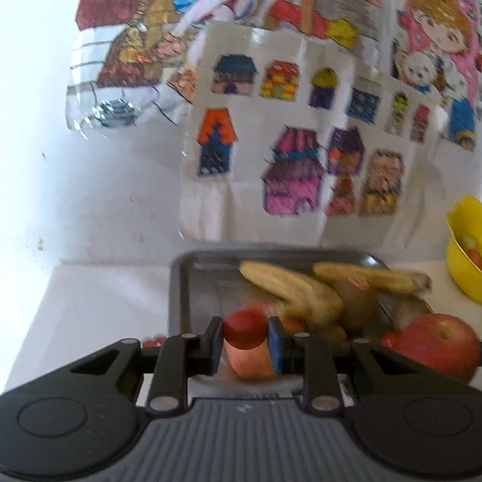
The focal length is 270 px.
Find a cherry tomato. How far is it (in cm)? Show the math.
Position in the image: (245, 327)
Edges: (245, 308), (245, 349)
Apparent size = 349 - 308 = 41 px
Real size ≈ 2.3 cm
Distance from the camera = focal length * real size / apparent size = 270 * 2.3 / 41 = 15.1 cm
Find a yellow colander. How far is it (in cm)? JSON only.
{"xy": [480, 235], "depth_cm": 40.5}
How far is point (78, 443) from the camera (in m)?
0.04
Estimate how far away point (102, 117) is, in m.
0.25
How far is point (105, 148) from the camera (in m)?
0.27
